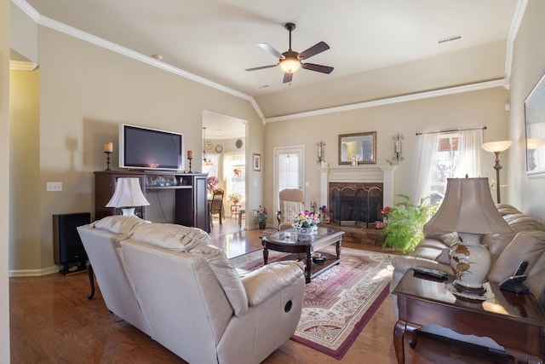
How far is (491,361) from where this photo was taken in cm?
193

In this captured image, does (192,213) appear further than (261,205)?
No

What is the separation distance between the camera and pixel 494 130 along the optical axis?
4766mm

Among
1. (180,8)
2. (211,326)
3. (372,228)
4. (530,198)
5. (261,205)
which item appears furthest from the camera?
(261,205)

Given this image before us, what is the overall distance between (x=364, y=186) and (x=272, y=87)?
10.3ft

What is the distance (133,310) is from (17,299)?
1.84 m

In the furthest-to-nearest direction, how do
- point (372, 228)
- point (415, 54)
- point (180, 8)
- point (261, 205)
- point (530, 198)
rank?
point (261, 205), point (372, 228), point (415, 54), point (180, 8), point (530, 198)

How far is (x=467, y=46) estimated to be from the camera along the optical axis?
169 inches

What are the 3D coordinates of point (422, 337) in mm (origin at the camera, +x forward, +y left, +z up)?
(2227, -1254, -1293)

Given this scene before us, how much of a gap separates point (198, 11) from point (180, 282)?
342 cm

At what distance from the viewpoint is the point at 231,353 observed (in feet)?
5.03

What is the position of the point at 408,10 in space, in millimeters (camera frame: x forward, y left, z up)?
(3385, -1722, 2171)

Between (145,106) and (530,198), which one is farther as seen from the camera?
(145,106)

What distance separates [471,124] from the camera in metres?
4.97

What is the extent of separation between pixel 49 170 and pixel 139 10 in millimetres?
2490

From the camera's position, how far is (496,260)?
1.82m

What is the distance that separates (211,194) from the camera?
926 centimetres

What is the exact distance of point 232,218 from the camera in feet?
30.8

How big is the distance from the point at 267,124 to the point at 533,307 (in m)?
6.85

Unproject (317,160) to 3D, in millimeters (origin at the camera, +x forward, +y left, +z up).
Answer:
(6746, -1130, 538)

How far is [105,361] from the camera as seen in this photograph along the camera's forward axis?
6.24ft

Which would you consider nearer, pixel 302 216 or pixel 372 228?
pixel 302 216

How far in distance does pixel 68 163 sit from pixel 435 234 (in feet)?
17.7
